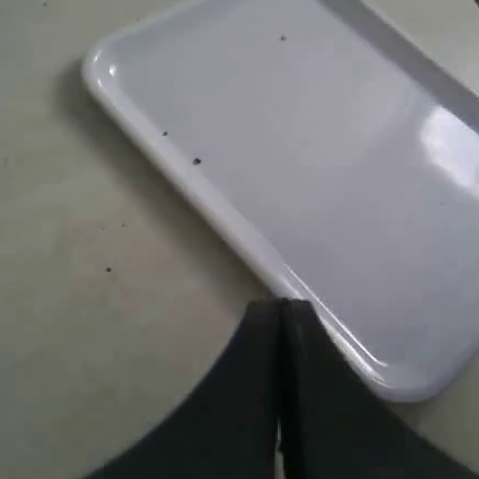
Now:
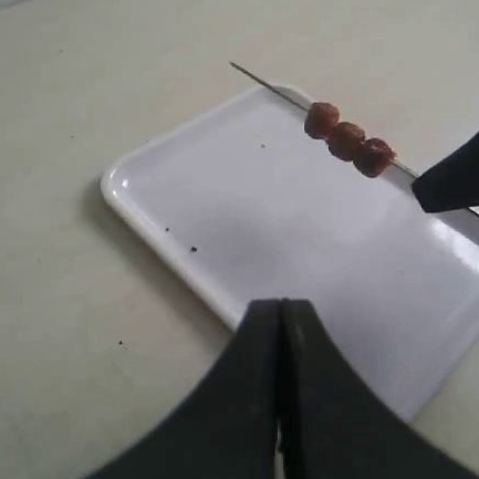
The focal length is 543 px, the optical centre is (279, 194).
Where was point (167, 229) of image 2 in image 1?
[165, 133]
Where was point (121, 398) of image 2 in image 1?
[107, 338]
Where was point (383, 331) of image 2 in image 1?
[419, 273]
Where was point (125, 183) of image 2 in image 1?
[113, 70]
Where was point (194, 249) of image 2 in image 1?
[197, 161]
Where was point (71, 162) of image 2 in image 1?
[44, 38]
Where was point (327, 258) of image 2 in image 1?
[357, 182]
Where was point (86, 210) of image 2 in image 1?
[65, 103]
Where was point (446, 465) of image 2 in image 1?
on the gripper
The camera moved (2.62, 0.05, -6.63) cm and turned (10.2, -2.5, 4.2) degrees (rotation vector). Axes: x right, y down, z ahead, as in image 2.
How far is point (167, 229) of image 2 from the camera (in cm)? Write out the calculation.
Same point in image 1: (165, 133)
Lens distortion: small
Corrected for the turn = (165, 133) rotated by (-10.2, 2.5, -4.2) degrees = (189, 238)
Disparity in x = 189 - 167 = 22 px
Pixels from centre = 189 - 279 = -90 px
Depth = (focal length * move right - pixels from centre * move ahead) / disparity = (543 * 2.62 - (-90) * (-6.63)) / 22 = (1422.66 - 596.7) / 22 = 825.96 / 22 = 37.5 cm
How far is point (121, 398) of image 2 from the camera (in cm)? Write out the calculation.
Same point in image 1: (107, 338)
Lens distortion: small
Corrected for the turn = (107, 338) rotated by (-10.2, 2.5, -4.2) degrees = (137, 458)
Disparity in y = 458 - 398 = 60 px
Pixels from centre = 458 - 194 = 264 px
Depth = (focal length * move down - pixels from centre * move ahead) / disparity = (543 * 0.05 - 264 * (-6.63)) / 60 = (27.15 - (-1750.32)) / 60 = 1777.47 / 60 = 29.6 cm
